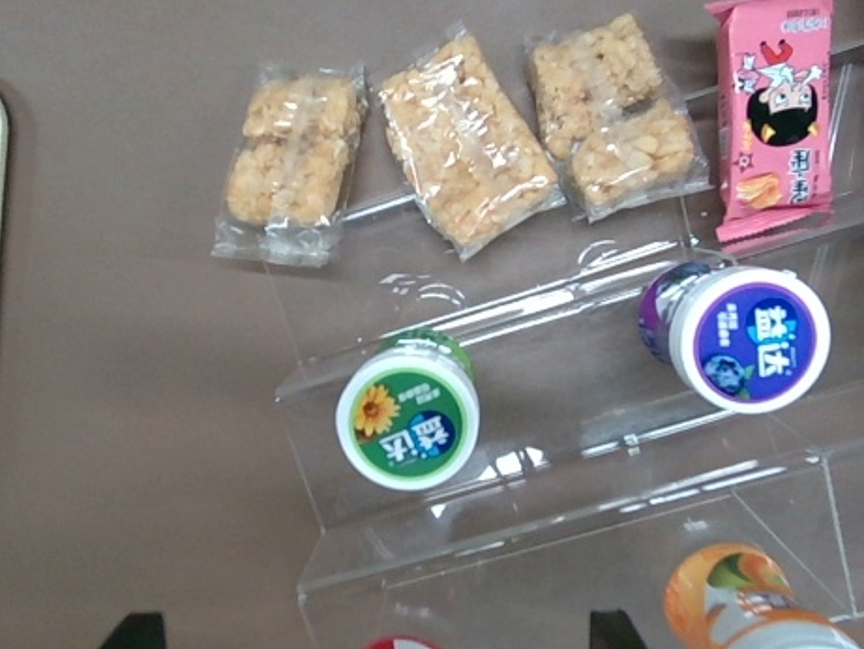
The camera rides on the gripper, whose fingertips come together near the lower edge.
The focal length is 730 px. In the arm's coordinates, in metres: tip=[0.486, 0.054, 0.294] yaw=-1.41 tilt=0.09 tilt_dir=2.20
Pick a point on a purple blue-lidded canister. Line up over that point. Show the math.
Purple blue-lidded canister: pixel (741, 331)
Where the gripper would land: (431, 454)
Error right in the picture ~ 0.115 m
Error up in the picture ~ 0.047 m
Picture right, in the arm's axes = (cos(yaw), sin(yaw)) = (cos(-1.41), sin(-1.41)) = (0.160, -0.987)
Picture up, in the arm's axes = (-sin(yaw), cos(yaw)) = (0.987, 0.160)
Move = error right * picture right + error up * picture up = 0.115 * (0.160, -0.987) + 0.047 * (0.987, 0.160) = (0.065, -0.106) m
Target = tip + move = (0.486, 0.054) + (0.065, -0.106) = (0.551, -0.052) m
Length of the move = sqrt(0.065**2 + (-0.106)**2) = 0.124 m
Lined up before moving (within 0.02 m)? 0.124 >= 0.02, so no
